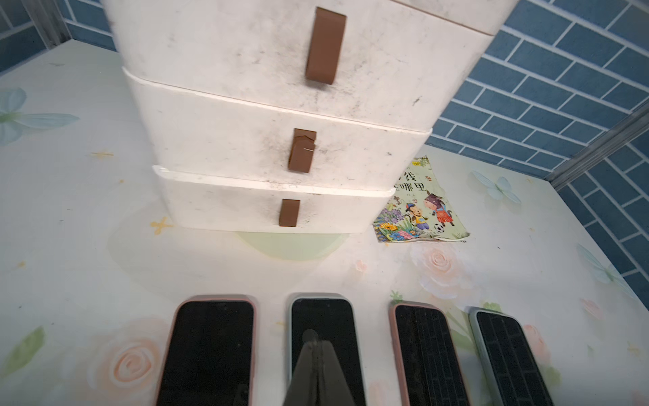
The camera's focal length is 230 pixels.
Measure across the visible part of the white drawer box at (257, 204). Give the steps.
Actual span ≈ 24.8 cm
Opposite edges: (164, 196), (376, 216)
Span in pixels = √((376 - 164)² + (216 - 196)²) = 213 px
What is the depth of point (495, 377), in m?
0.26
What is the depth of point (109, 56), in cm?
42.1
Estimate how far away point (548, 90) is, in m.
0.48
